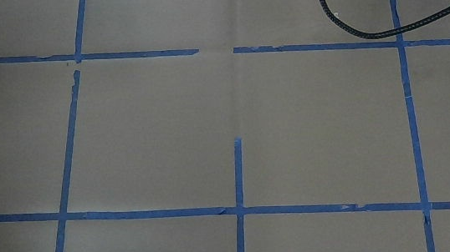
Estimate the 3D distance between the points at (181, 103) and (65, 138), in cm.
17.4
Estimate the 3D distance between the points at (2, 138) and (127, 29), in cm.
24.3
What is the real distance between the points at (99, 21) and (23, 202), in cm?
29.2
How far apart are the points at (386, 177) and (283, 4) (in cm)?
30.0
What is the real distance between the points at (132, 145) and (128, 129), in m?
0.025
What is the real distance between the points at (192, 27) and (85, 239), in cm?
34.5
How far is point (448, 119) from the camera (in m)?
0.826
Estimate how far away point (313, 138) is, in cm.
82.4
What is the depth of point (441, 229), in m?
0.764
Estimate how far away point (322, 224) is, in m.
0.769
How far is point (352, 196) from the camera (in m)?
0.786
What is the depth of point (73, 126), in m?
0.848
